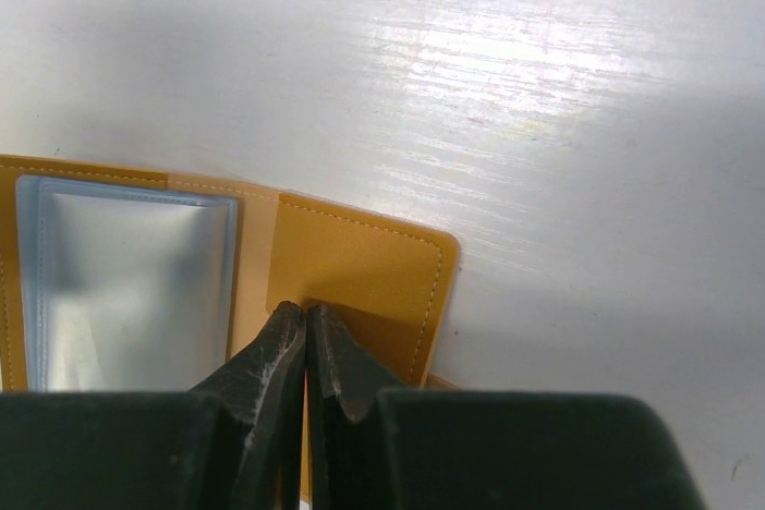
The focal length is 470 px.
How big is the sideways gap from the hand to the card holder @ column 124, row 247, and which way? [mm]
62 millimetres left

